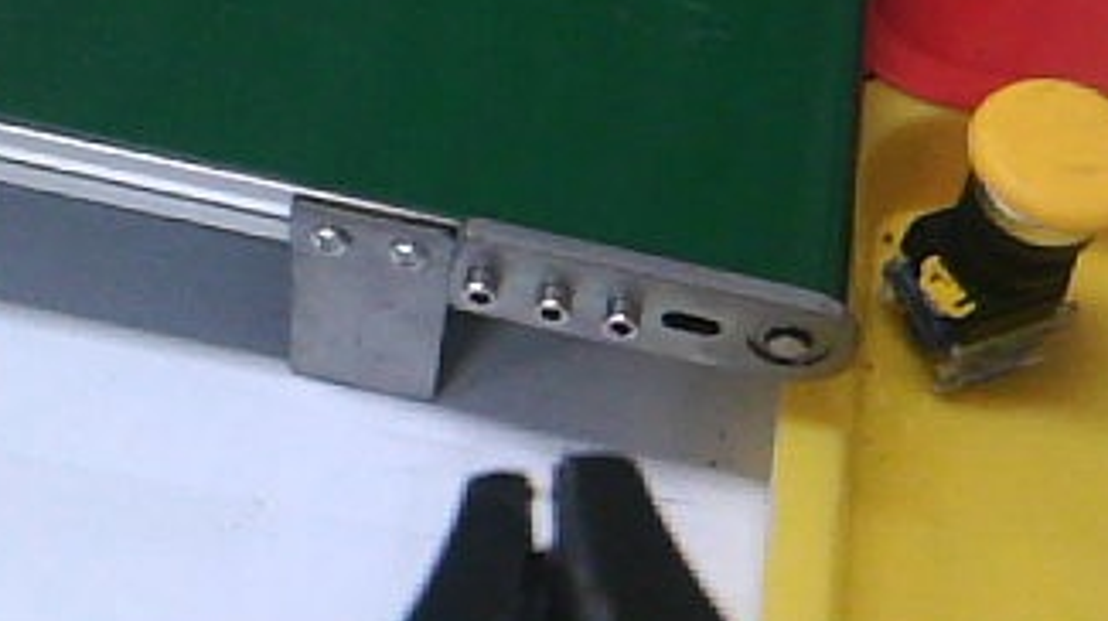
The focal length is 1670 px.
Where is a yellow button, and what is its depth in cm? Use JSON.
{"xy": [1055, 151], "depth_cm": 34.4}
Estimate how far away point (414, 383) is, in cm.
37.6
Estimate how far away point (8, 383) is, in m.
0.37
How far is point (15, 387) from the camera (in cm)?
37.1
